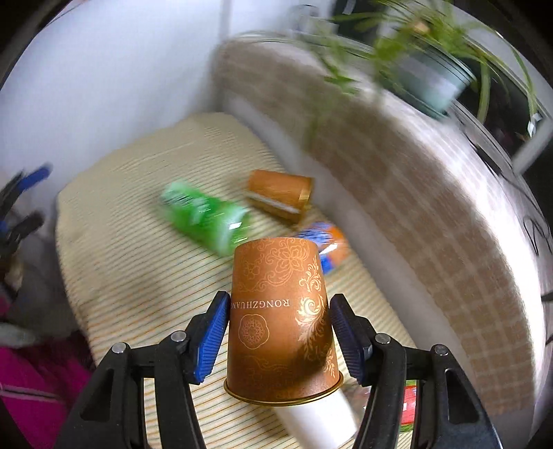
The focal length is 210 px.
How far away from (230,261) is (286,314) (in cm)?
18.4

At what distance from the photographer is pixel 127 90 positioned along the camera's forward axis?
28.0cm

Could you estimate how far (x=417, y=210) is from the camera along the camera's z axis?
19.7 centimetres

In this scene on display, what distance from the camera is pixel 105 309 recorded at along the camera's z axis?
206 mm

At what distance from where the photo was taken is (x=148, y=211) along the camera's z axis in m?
0.284

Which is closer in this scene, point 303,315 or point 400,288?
point 303,315

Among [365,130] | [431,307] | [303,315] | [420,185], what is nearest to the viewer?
[303,315]

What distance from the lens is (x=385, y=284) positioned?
0.295m

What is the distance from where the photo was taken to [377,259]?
290 mm

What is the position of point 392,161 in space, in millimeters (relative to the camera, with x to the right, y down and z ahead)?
(124, -82, 196)

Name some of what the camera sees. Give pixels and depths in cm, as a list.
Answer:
- cup (281, 321): 9.3 cm

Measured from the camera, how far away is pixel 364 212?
272 mm

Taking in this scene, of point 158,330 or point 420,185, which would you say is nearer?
point 420,185

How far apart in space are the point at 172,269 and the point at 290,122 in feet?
0.900

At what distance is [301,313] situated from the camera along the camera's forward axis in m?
0.097

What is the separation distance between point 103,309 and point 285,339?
0.273 m

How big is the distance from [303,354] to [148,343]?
220 mm

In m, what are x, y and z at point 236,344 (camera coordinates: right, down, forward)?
(-0.021, 0.054, 0.096)
